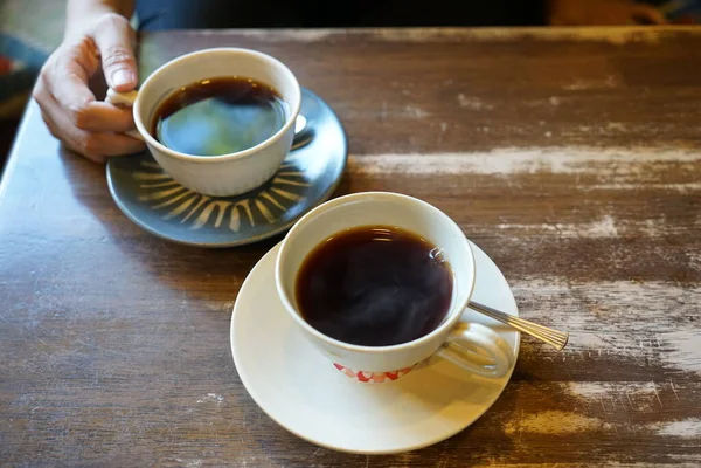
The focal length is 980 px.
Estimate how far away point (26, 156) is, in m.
0.651
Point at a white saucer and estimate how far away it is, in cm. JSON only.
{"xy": [348, 399], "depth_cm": 49.3}
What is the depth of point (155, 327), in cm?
54.9
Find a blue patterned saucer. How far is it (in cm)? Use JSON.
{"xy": [243, 208], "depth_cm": 59.2}
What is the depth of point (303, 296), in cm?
50.7
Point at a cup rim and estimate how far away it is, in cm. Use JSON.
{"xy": [361, 348], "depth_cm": 45.7}
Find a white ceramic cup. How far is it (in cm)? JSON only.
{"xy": [424, 346], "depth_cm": 46.4}
